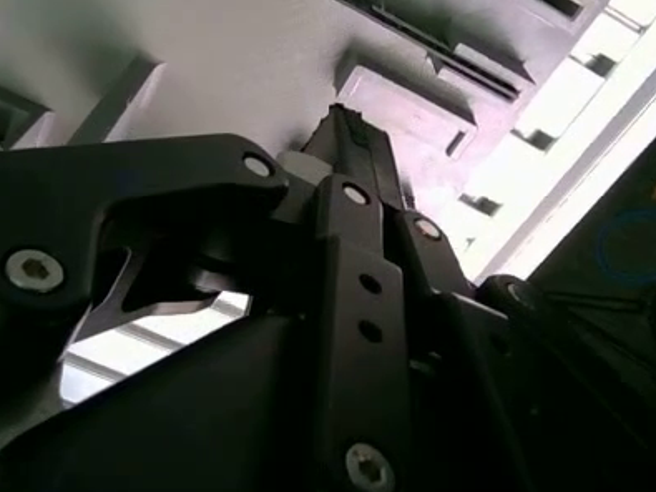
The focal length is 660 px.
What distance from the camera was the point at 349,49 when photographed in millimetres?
258

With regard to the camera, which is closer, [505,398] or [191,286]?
[505,398]

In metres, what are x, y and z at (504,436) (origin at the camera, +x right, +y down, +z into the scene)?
(0.021, 0.023, 0.081)

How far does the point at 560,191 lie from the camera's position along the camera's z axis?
305 millimetres

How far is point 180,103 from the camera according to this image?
10.74 inches

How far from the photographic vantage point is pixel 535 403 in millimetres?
90

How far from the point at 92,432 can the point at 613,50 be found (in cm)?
26.1

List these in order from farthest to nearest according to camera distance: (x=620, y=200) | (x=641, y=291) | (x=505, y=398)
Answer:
(x=641, y=291) → (x=620, y=200) → (x=505, y=398)

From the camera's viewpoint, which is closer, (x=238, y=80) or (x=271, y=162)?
(x=271, y=162)

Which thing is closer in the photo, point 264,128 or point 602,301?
point 264,128

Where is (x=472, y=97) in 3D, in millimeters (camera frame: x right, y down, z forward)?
(59, -61, 268)

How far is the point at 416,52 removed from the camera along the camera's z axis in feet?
0.849

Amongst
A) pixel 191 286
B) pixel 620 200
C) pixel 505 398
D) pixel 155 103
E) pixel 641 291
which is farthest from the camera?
pixel 641 291

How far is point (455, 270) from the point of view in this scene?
12.4cm

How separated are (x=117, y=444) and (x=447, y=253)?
0.258 ft

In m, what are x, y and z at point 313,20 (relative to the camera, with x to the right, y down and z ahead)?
(-0.006, -0.088, 0.251)

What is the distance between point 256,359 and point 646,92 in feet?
0.821

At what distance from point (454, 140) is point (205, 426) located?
0.219 meters

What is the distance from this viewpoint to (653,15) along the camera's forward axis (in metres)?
0.255

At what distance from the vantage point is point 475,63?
9.43 inches

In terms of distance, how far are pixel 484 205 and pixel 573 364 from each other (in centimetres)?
20.7

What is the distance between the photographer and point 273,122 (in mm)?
277

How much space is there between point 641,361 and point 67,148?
1.429 metres
